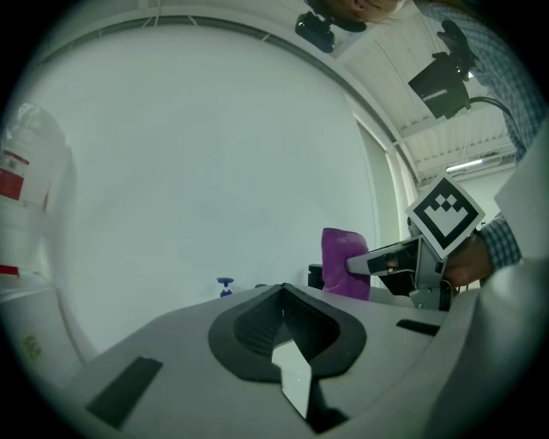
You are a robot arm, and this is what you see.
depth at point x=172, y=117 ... 28.5 cm.
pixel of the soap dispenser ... x=226, y=283
